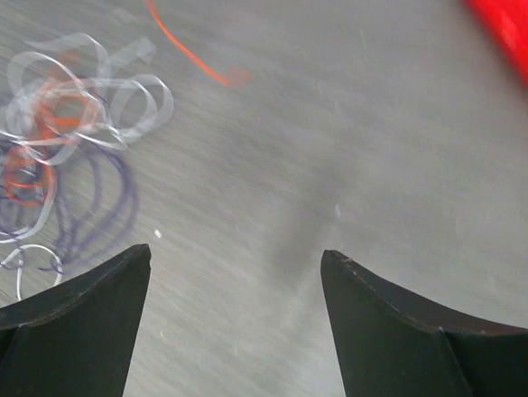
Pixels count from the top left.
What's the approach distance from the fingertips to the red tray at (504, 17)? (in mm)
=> The red tray at (504, 17): 187 mm.
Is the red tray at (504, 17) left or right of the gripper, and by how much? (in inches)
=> I'd say 7.5 in to the right.
